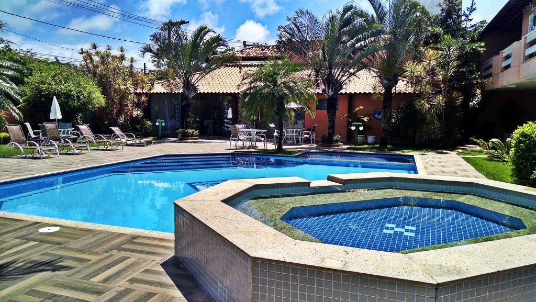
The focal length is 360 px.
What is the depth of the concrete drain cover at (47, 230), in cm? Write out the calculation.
Edges: (37, 230), (60, 228)
Real size ≈ 29.0 cm
Apparent size = sqrt((60 - 37)^2 + (230 - 228)^2) = 23 px
Depth = focal length * real size / apparent size = 360 * 29.0 / 23 = 453.9 cm
